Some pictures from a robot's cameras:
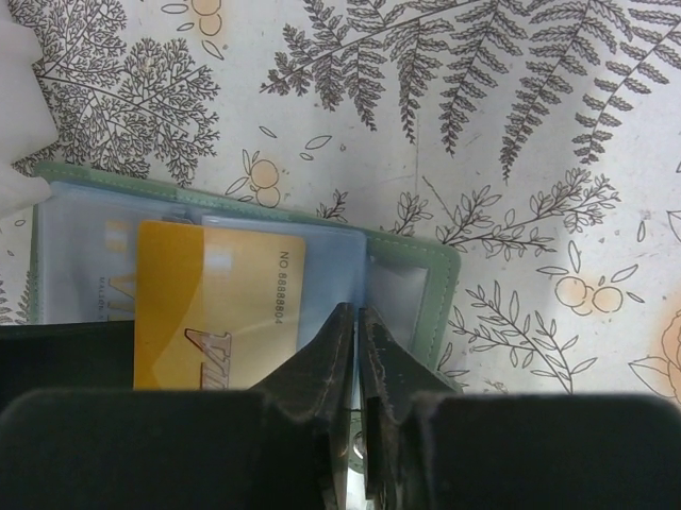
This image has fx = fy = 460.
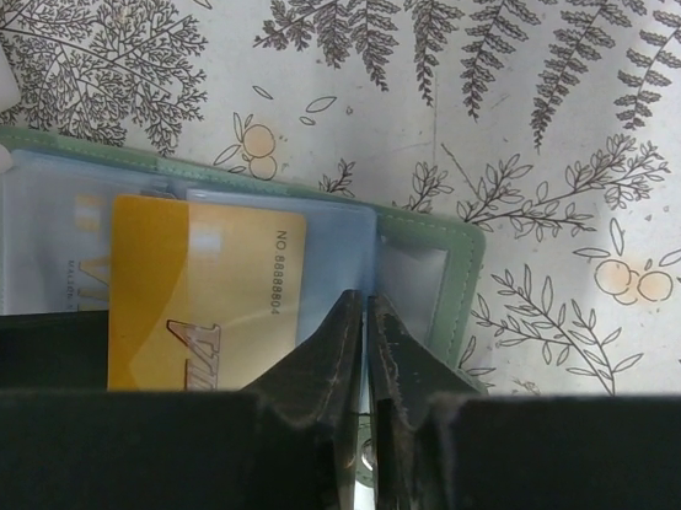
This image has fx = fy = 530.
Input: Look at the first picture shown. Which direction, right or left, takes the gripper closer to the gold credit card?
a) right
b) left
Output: b) left
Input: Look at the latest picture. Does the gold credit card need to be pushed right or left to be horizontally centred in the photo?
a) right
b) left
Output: a) right
